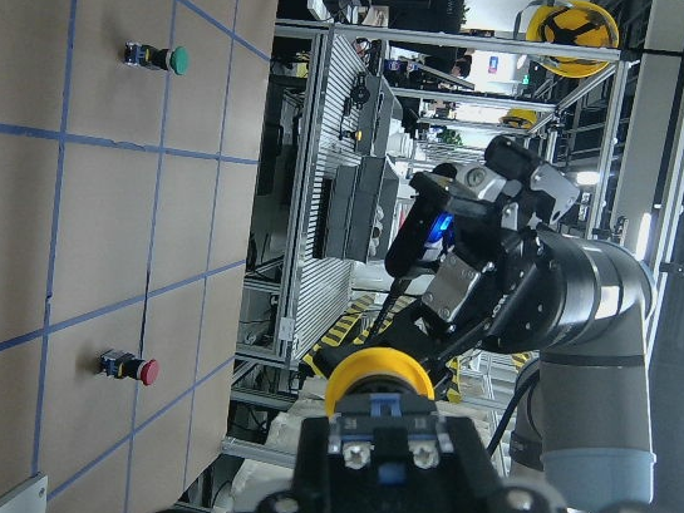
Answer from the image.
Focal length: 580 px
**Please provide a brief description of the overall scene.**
The photograph shows a cluttered indoor workspace, viewed sideways, with a grey and black robotic arm on one side. Small push-button components are visible in the work area, and a yellow ring-shaped object is near the gripper. Metal framing, yellow hard hats and black-and-yellow striped markings appear in the background.

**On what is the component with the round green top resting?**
A tan surface marked with blue lines.

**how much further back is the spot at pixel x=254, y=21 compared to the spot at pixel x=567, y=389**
About 31.0 inches

